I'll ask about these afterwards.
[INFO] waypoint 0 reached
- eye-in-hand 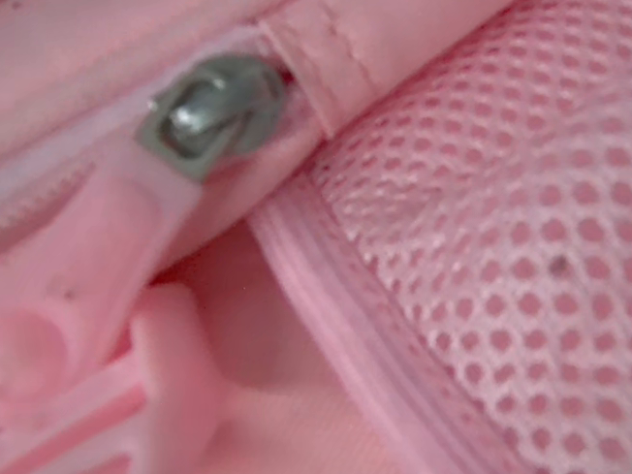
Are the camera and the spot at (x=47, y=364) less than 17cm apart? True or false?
true
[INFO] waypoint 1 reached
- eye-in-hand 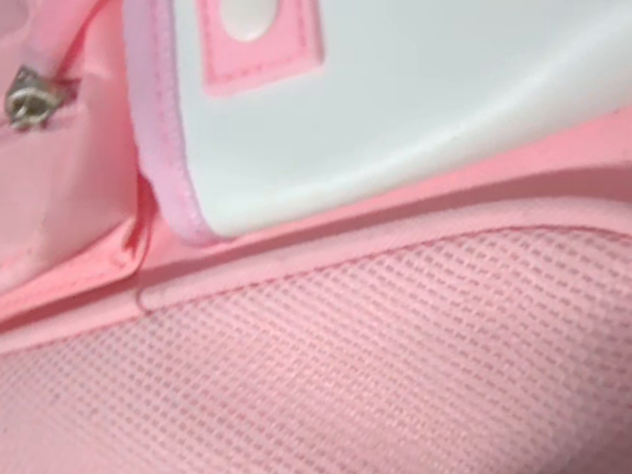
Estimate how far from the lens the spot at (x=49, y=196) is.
Estimated at 15.3cm.
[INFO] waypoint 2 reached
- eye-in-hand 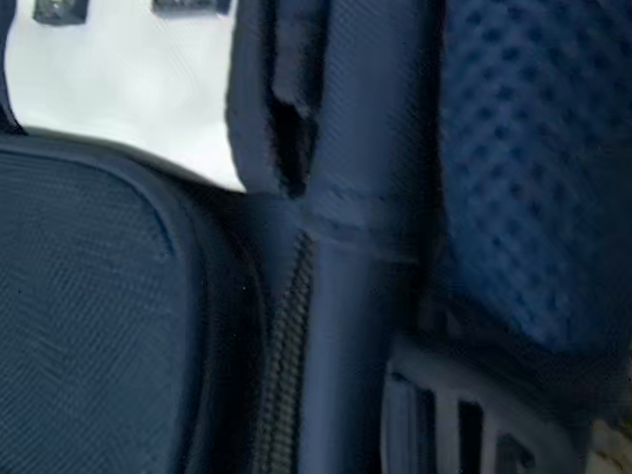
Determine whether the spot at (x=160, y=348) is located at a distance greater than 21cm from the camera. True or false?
false
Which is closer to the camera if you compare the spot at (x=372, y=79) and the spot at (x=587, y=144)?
It looks like the spot at (x=587, y=144) is nearer.
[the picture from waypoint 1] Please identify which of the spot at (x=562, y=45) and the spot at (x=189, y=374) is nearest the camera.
The spot at (x=562, y=45) is closest.
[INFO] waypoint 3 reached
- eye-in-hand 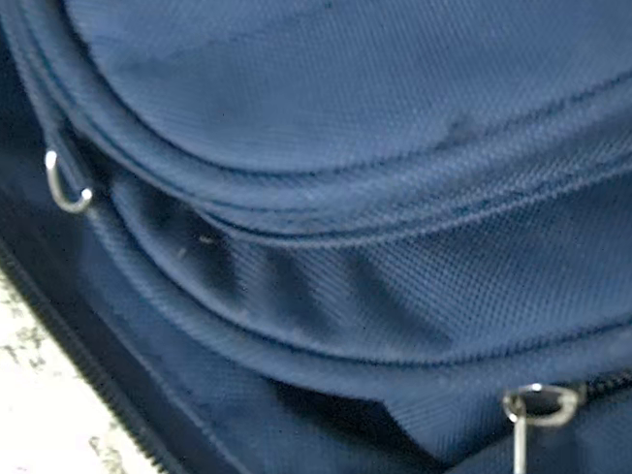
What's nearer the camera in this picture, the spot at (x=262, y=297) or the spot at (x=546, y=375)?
The spot at (x=546, y=375) sits closer.
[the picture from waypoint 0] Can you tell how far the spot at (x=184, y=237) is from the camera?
Looks like 7.8cm.
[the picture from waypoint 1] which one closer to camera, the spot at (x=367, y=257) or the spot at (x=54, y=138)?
Should be the spot at (x=367, y=257).
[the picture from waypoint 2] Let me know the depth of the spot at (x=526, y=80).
7.6cm, roughly.
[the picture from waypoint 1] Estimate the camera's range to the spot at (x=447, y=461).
I'd estimate 10.4cm.
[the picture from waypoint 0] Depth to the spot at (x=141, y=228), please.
It's roughly 7.6cm from the lens.
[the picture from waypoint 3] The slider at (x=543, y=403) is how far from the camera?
Somewhere near 9.3cm.
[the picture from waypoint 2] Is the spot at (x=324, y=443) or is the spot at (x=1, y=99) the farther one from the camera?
That would be the spot at (x=1, y=99).
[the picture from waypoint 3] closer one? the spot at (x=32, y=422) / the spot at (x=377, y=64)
The spot at (x=377, y=64), I think.
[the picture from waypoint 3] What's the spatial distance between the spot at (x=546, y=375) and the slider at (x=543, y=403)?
My estimate is 0.9cm.
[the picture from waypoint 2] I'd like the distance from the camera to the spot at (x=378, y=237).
Somewhere near 9.6cm.
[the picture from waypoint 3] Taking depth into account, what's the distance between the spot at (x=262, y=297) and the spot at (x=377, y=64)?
Straight line: 3.9cm.
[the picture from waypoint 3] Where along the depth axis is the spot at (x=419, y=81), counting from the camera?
8.3cm, roughly.
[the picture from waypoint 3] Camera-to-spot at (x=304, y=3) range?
Roughly 9.1cm.
